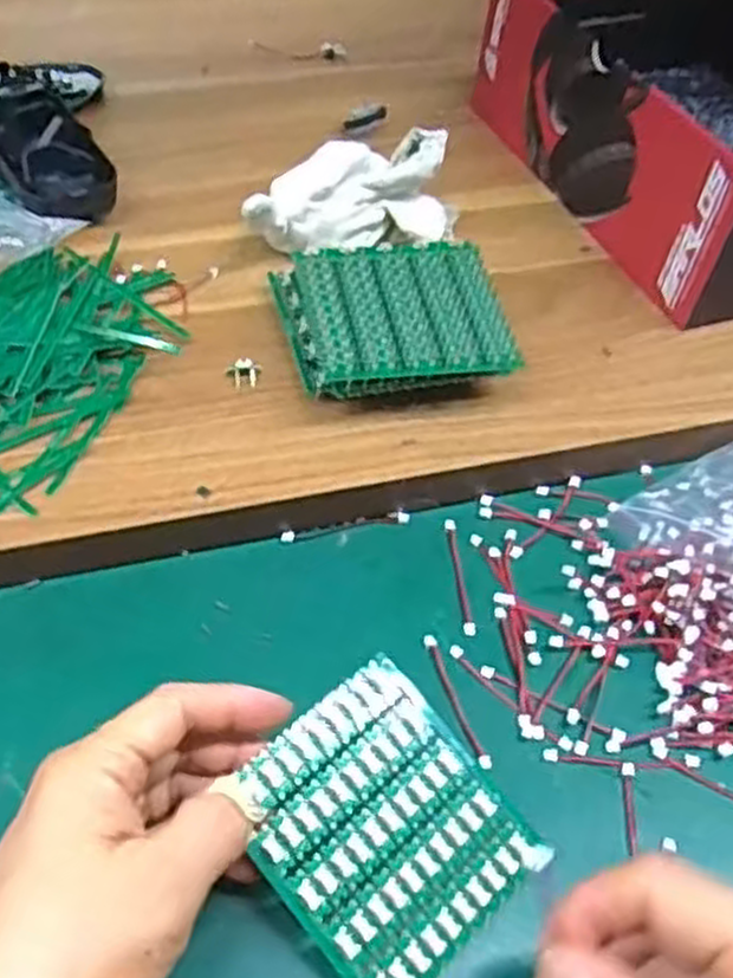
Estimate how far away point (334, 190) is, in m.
0.454
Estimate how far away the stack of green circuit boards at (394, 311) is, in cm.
43.5
